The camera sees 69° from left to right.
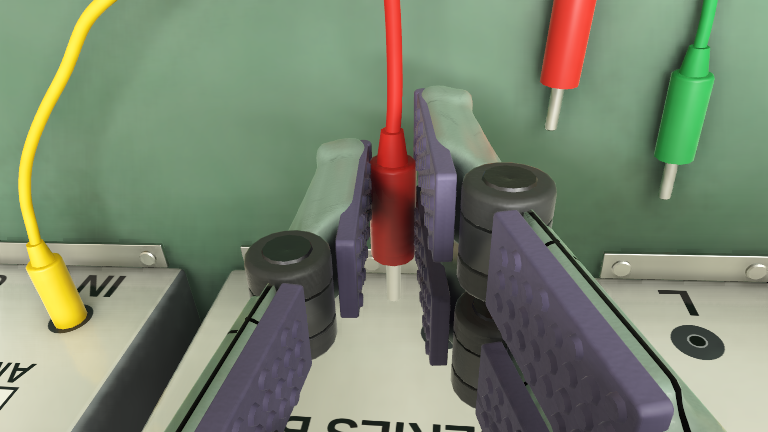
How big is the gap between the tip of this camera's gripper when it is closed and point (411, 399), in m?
0.076

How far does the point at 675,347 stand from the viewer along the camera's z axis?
18.7 centimetres

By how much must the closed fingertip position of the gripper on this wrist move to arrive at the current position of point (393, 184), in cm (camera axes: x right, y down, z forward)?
(0.0, -0.4, 0.4)

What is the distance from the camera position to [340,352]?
7.64 inches

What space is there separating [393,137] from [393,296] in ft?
0.161

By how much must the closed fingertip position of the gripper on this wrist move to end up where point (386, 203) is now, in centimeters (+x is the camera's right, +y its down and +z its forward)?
(-0.2, 0.0, 0.8)

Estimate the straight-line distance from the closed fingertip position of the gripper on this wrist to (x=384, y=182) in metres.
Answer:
0.007

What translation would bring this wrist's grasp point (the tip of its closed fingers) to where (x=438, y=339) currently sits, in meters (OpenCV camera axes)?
(0.009, 0.028, -0.020)

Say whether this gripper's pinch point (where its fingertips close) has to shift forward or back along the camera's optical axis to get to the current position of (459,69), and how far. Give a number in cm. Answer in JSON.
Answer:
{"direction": "forward", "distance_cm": 5.3}

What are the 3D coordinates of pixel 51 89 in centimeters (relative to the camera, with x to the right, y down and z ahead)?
(-10.1, -3.8, 17.0)

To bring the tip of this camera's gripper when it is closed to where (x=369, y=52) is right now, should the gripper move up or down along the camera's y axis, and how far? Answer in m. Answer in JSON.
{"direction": "up", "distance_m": 0.051}

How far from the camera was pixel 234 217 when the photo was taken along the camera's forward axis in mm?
226

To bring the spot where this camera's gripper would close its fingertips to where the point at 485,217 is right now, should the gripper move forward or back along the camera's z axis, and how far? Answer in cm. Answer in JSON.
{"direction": "back", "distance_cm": 4.5}

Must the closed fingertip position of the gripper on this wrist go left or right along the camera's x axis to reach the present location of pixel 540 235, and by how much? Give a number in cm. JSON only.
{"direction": "right", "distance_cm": 1.9}

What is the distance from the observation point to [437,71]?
184 mm

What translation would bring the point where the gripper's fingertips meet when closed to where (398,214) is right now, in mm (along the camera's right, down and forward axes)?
(1, 3, 9)

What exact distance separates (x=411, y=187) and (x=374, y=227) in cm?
1.5

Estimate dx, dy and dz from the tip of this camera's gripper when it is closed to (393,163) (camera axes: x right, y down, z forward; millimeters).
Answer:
(0, -9, 4)

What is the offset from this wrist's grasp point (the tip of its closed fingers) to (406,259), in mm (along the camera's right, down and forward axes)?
(4, 15, 18)
